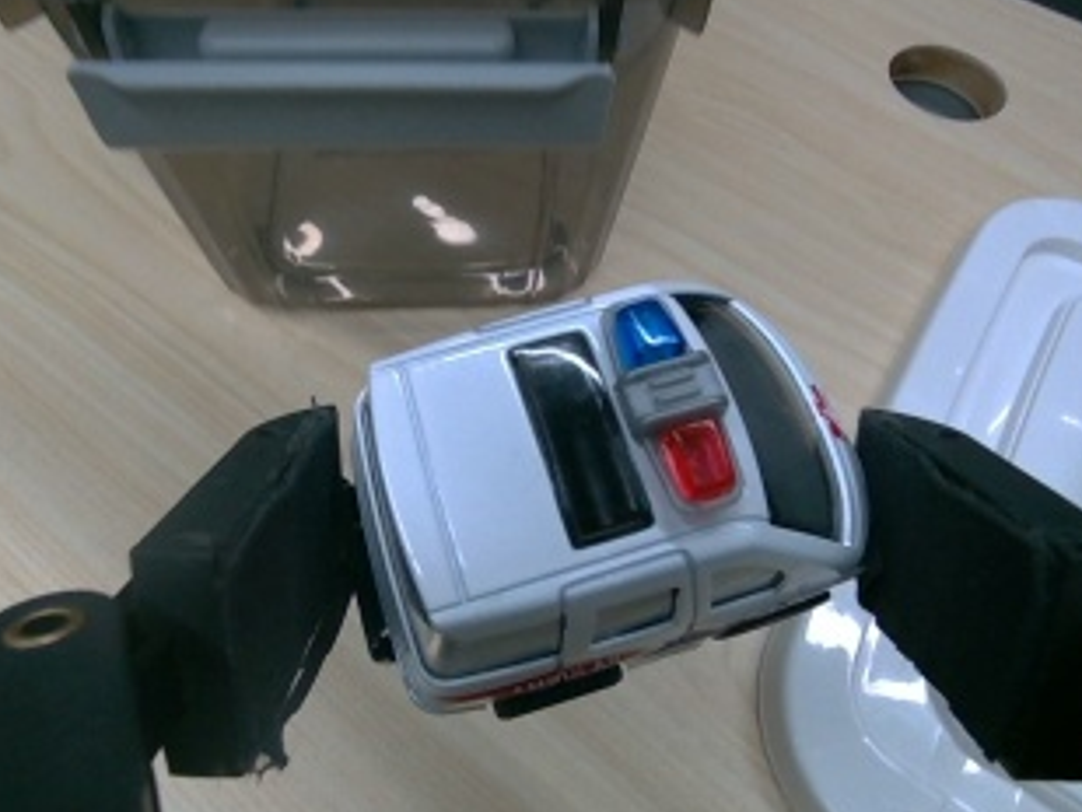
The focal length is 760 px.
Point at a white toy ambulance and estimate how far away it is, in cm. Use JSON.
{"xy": [614, 488], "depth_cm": 7.3}
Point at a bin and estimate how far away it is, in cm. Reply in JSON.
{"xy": [351, 145], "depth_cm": 13.6}
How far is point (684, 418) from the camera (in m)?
0.073
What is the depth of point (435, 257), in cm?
21.6
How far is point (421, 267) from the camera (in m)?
0.222
